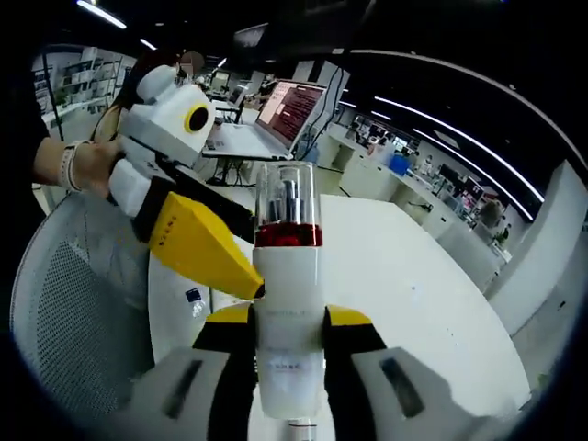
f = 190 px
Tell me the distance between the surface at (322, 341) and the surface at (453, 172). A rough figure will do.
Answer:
Roughly 489 centimetres.
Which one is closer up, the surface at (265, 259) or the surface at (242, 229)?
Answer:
The surface at (265, 259), it seems.
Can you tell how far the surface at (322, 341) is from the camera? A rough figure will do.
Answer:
9 centimetres or so.
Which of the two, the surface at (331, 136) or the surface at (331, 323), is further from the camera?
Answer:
The surface at (331, 136), by depth.
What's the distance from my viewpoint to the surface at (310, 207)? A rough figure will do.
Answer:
I'd estimate 10 centimetres.
